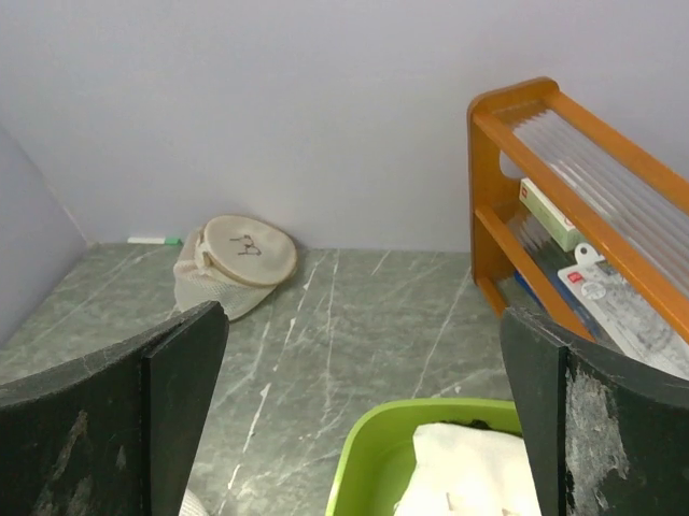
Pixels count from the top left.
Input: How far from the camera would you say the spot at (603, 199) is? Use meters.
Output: 0.381 meters
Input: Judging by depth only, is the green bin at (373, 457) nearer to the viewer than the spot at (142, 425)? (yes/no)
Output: no
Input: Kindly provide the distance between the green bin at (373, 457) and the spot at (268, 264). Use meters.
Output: 0.356 meters
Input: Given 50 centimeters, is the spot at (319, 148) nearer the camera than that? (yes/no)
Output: no
